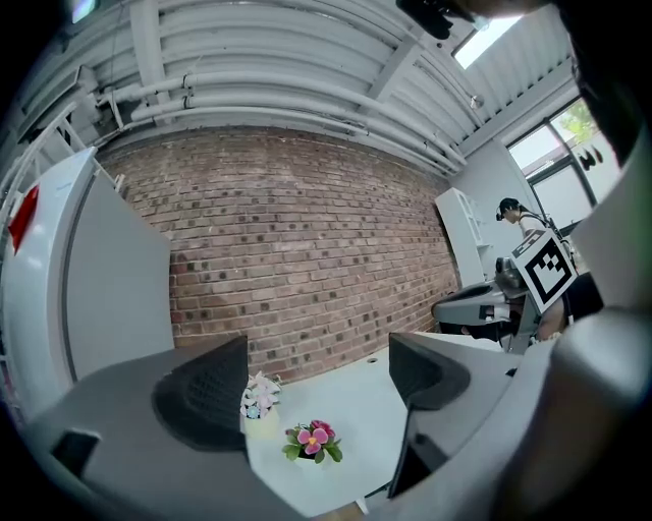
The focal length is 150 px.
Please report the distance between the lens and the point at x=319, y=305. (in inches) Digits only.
32.1

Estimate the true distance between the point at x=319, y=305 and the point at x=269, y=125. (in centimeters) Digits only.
150.0

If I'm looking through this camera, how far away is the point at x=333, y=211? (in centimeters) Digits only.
101.1

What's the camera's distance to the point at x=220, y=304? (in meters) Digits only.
0.646

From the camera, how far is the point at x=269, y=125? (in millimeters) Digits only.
1041

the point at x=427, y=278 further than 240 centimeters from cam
No.

